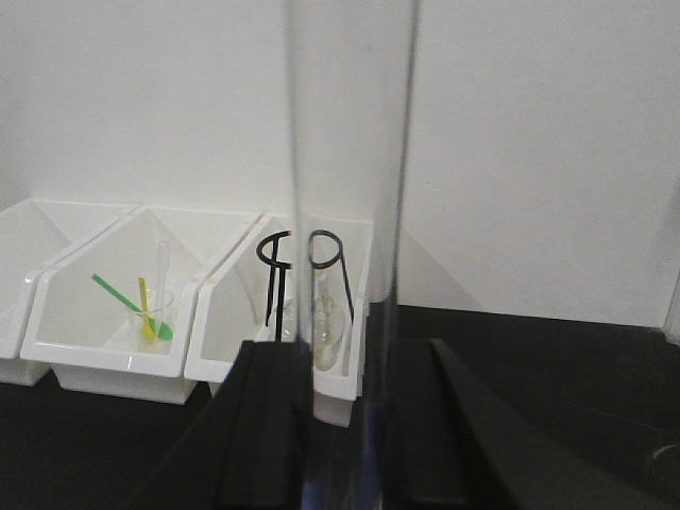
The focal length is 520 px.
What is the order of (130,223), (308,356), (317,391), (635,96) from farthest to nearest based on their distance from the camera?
(130,223), (635,96), (317,391), (308,356)

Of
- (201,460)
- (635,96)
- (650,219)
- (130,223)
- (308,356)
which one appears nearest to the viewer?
(201,460)

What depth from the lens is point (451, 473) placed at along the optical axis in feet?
0.260

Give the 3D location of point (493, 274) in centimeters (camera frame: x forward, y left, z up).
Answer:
(64.1, -18.5, -4.2)

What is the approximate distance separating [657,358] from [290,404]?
620mm

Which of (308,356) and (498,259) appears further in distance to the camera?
(498,259)

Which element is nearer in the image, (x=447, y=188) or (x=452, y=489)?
(x=452, y=489)

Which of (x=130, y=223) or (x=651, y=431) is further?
(x=130, y=223)

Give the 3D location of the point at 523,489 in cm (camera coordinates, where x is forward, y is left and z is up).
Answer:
(6.5, -2.2, -3.0)

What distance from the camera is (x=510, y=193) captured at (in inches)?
23.51

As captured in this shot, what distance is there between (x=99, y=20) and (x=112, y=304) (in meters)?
0.325

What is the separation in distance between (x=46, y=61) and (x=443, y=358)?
697 millimetres

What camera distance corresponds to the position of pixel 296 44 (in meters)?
0.577

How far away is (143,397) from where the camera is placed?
1.730 ft

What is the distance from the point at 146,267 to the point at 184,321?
17.9 cm

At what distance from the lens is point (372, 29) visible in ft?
1.820

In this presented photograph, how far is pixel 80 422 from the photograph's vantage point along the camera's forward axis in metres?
0.499

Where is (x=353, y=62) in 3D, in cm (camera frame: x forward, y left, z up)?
(50.0, -1.1, 16.9)

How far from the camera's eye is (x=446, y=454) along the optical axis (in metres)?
0.083

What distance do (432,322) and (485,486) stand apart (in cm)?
59.5

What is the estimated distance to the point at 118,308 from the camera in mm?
579

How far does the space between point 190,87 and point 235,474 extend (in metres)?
0.605

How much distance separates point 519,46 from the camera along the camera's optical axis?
1.758 feet
